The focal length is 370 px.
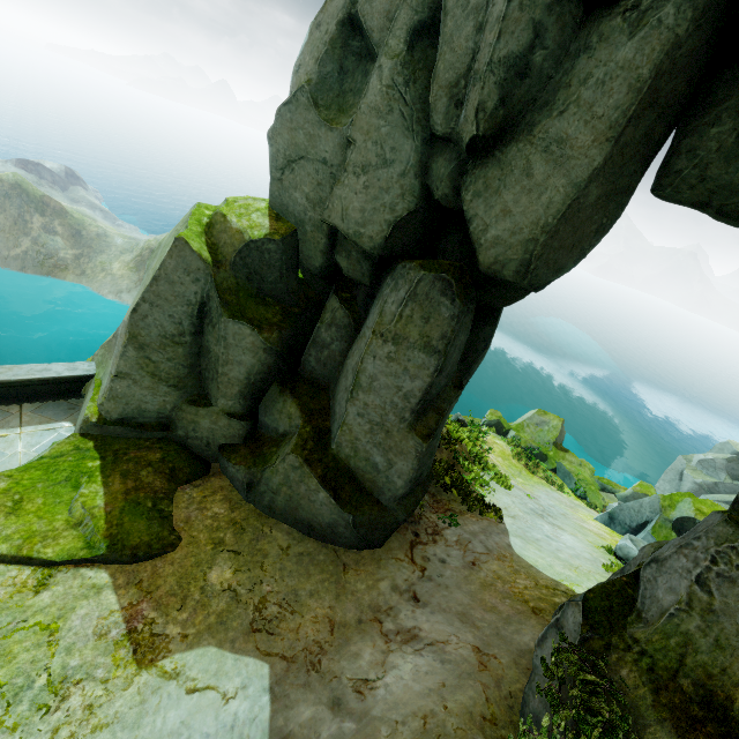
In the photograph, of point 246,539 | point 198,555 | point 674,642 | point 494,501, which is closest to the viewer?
point 674,642

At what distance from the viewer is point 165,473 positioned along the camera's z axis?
912 centimetres

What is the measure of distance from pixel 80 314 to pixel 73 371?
29483 mm

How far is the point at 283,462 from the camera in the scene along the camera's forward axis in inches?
355

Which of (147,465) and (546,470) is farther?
(546,470)

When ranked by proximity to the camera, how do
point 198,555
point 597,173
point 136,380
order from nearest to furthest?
point 597,173, point 198,555, point 136,380

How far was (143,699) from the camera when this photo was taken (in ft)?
19.2

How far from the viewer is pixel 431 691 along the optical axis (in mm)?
5883

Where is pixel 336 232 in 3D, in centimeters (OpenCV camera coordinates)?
(-83, -345, 932)

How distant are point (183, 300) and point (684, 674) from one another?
10.5 meters

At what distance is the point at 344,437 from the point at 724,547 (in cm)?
667

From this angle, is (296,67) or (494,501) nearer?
(296,67)

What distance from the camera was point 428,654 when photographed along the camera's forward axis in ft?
21.9

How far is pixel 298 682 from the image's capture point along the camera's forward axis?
6.53 m

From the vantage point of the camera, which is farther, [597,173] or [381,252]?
[381,252]

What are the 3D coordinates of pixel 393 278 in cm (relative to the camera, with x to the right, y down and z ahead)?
(54, -206, 841)

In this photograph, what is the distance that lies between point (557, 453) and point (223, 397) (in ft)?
69.0

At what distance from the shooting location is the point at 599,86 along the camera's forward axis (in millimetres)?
5133

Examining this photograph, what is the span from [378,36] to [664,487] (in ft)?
153

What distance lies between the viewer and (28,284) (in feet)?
113

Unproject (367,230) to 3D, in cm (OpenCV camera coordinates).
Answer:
(-4, -301, 799)

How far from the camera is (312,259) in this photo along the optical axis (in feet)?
32.9

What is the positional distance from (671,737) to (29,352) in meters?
41.5
